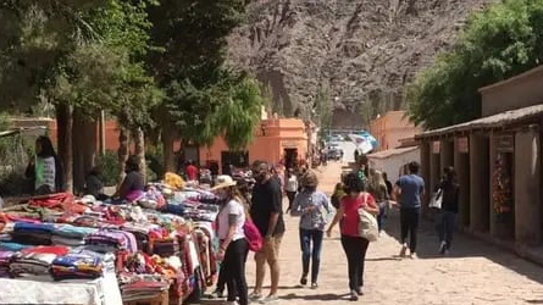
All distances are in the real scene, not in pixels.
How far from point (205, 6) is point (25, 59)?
51.3 ft

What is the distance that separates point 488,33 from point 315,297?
18.5 metres

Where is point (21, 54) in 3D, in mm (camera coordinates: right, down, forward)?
(-3838, -1505, 13205)

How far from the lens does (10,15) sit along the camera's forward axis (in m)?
13.0

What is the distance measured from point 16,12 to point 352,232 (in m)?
6.27

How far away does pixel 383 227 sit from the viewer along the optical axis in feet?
76.0

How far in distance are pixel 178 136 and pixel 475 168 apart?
18095 millimetres

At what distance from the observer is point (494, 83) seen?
25.4m

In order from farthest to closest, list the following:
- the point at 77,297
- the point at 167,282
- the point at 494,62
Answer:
the point at 494,62 > the point at 167,282 > the point at 77,297

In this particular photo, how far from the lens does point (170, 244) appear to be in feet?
28.9

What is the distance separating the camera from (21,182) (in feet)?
91.6

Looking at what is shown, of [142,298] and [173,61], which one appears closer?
[142,298]

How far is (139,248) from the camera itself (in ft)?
27.8

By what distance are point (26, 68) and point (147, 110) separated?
38.8ft

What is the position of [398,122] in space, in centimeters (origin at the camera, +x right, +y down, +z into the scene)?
(1064, -251, 7014)

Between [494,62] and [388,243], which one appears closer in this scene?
[388,243]

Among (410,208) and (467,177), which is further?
(467,177)

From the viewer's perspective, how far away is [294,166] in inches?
1824

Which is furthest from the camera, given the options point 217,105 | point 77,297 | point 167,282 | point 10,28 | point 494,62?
point 217,105

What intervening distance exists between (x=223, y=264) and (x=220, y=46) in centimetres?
2162

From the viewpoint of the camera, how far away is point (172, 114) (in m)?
29.3

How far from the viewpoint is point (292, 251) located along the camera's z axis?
17461 mm

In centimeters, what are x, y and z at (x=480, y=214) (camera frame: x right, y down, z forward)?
(495, 146, 1969)
